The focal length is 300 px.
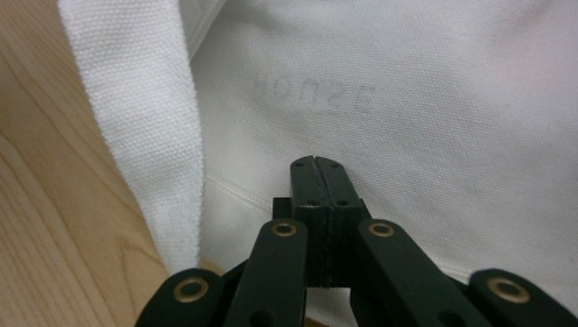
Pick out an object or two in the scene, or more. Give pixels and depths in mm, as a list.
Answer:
- white fabric [411,82]: 97 mm

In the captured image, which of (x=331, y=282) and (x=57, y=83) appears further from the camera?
(x=57, y=83)

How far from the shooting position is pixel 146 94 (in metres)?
0.064

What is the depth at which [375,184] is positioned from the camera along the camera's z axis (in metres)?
0.104

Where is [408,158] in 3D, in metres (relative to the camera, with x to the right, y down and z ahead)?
(0.040, -0.001, 0.099)

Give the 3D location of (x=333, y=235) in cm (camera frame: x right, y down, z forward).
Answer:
(1.1, 1.8, 7.5)

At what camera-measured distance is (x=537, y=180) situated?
8.9 cm

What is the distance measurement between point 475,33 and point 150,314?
0.113 metres

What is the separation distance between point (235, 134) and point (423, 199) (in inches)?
2.96

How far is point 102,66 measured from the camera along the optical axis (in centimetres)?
6.3

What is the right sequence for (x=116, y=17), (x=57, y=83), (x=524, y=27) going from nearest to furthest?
(x=116, y=17), (x=524, y=27), (x=57, y=83)

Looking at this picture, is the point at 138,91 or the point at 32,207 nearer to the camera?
the point at 138,91

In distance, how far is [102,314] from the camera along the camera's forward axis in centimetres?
9.4

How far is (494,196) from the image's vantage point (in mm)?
92

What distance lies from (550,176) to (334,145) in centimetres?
6.6

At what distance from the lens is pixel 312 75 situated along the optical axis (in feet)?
0.369

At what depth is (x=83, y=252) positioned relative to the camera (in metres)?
0.104

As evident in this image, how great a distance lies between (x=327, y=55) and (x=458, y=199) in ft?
0.221
